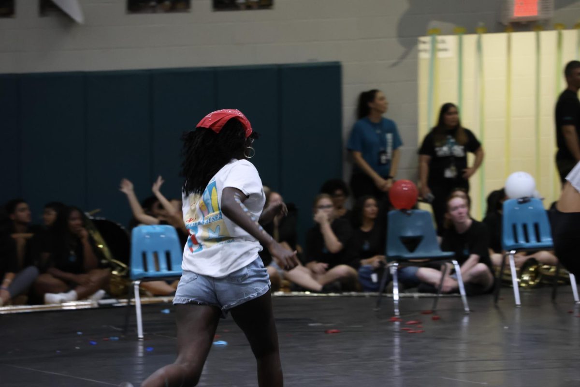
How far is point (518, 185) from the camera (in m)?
17.996
